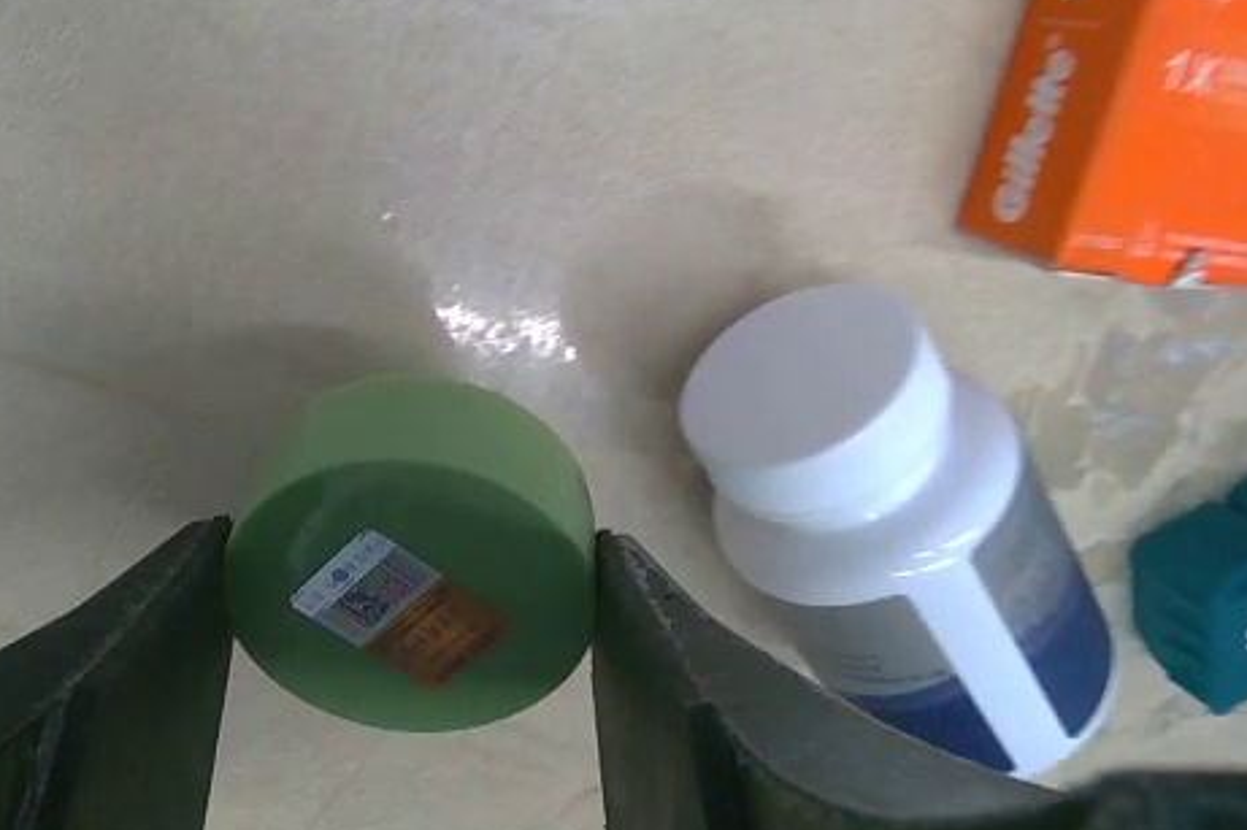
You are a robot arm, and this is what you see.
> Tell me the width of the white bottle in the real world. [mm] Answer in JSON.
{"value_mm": 47}
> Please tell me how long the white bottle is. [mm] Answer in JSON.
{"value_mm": 94}
